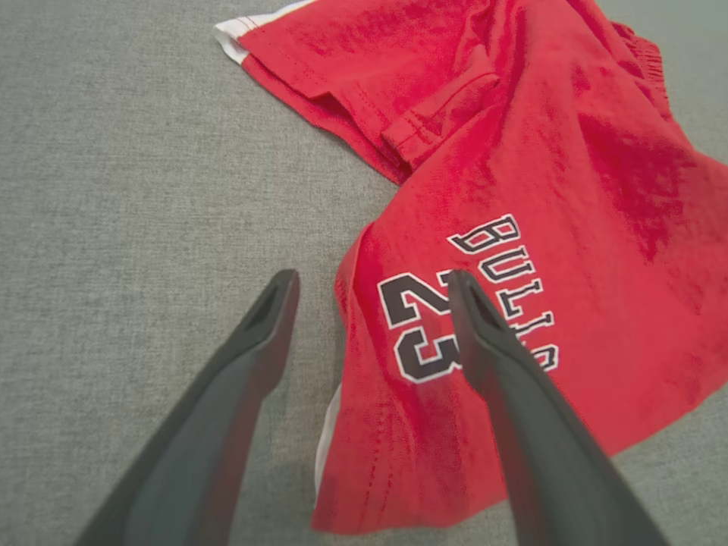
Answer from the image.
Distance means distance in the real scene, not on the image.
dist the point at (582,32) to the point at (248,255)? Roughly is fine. 187 millimeters
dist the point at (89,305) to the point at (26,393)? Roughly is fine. 33 millimeters
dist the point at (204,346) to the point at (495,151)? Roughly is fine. 133 millimeters
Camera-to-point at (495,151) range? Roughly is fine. 145 millimeters
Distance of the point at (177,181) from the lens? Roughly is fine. 152 millimeters
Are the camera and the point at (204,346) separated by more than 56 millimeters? Yep
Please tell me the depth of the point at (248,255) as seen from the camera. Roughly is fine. 145 millimeters
